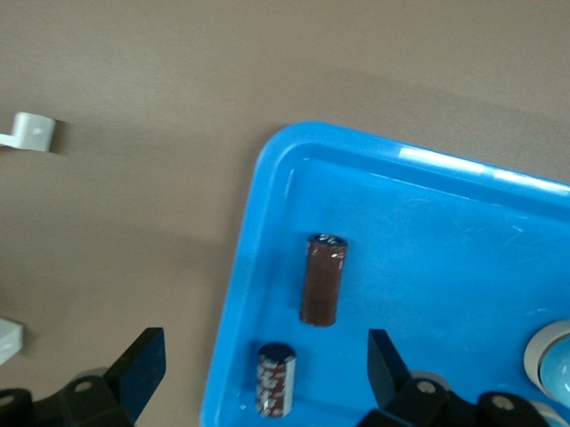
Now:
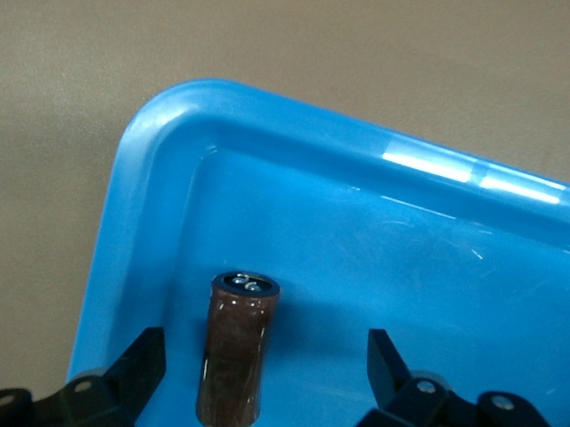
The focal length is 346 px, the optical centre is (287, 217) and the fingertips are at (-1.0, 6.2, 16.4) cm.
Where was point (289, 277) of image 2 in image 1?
[351, 237]
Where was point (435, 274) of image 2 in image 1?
[445, 232]
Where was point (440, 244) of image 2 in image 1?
[448, 212]
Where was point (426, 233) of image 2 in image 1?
[438, 206]
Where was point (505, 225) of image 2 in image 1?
[489, 199]
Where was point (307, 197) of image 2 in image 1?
[361, 185]
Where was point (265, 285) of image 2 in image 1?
[339, 240]
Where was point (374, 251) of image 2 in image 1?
[405, 218]
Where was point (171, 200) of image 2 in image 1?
[281, 191]
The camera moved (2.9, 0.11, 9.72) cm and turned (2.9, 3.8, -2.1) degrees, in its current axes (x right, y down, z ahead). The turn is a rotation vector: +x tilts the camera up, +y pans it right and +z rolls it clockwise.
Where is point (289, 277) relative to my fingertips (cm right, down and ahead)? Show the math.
Same point in image 1: (351, 237)
Lens distortion: small
Corrected for the turn = (351, 237) rotated by (-2.9, -3.8, 2.1) degrees = (327, 256)
Shift in x = 327 - 289 = 38 px
Pixels from centre = 327 - 287 = 40 px
Depth = (focal length × move right - pixels from centre × move ahead) / shift = (346 × 2.9 - 40 × 9.72) / 38 = (1003.4 - 388.8) / 38 = 614.6 / 38 = 16.2 cm
Right of the camera = (x - centre x) × depth / focal length = (289 - 287) × 16.2 / 346 = 0.1 cm
Down from the camera = (y - centre y) × depth / focal length = (277 - 217) × 16.2 / 346 = 2.8 cm
Offset = (right, down, depth) - fingertips = (0.1, 2.8, 16.2) - (-1.0, 6.2, 16.4) = (1.1, -3.4, -0.2) cm
Would closing now pinch that exact spot? no
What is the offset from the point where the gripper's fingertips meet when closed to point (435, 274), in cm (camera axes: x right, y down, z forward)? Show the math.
Same point in image 1: (445, 232)
Lens distortion: small
Corrected for the turn = (445, 232) rotated by (-2.9, -3.8, 2.1) degrees = (418, 254)
Shift in y = 254 - 274 = -20 px
Pixels from centre = 254 - 217 = 37 px
Depth = (focal length × move down - pixels from centre × move ahead) / shift = (346 × 0.11 - 37 × 9.72) / (-20) = (38.06 - 359.64) / (-20) = -321.58 / (-20) = 16.1 cm
Right of the camera = (x - centre x) × depth / focal length = (435 - 287) × 16.1 / 346 = 6.9 cm
Down from the camera = (y - centre y) × depth / focal length = (274 - 217) × 16.1 / 346 = 2.7 cm
Offset = (right, down, depth) - fingertips = (6.9, 2.7, 16.1) - (-1.0, 6.2, 16.4) = (7.9, -3.5, -0.3) cm
Would closing now pinch that exact spot? no
